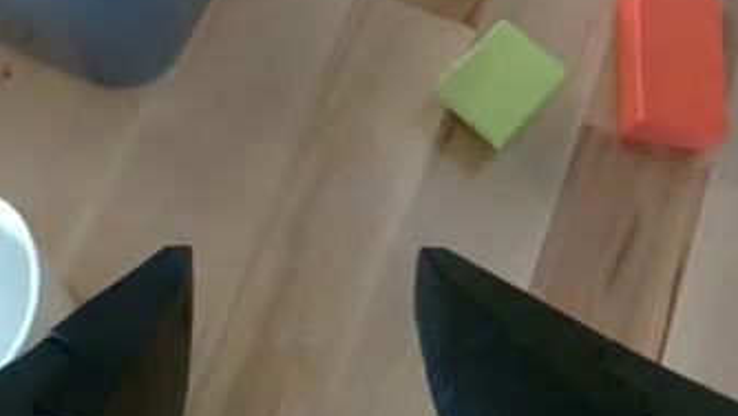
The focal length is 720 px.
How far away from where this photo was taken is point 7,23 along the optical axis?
0.20 m

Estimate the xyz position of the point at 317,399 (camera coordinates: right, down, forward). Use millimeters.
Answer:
(-16, 57, 220)

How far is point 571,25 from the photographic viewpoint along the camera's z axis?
0.27 m

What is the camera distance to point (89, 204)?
225 millimetres

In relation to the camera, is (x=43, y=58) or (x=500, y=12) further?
(x=500, y=12)

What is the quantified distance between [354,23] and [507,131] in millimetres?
68

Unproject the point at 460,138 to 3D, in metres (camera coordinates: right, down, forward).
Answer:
(0.030, -0.024, 0.251)

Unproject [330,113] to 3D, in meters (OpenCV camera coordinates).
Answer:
(-0.014, -0.032, 0.246)

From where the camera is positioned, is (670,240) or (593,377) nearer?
(593,377)

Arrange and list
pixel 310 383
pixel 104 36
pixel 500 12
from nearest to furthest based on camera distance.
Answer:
pixel 104 36
pixel 310 383
pixel 500 12

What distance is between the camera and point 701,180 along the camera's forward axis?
0.849ft

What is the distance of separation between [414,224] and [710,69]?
111mm

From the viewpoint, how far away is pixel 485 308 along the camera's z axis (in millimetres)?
88

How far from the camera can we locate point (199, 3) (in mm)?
239

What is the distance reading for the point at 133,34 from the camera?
0.669 feet

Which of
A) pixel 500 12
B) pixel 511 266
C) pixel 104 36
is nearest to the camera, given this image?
pixel 104 36

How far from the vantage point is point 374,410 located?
22.2 cm

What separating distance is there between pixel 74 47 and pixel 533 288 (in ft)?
0.54

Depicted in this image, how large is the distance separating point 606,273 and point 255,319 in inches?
4.45

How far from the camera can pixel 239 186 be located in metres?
0.23

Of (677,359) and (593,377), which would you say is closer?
(593,377)

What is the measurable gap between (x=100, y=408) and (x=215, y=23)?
21.0 centimetres
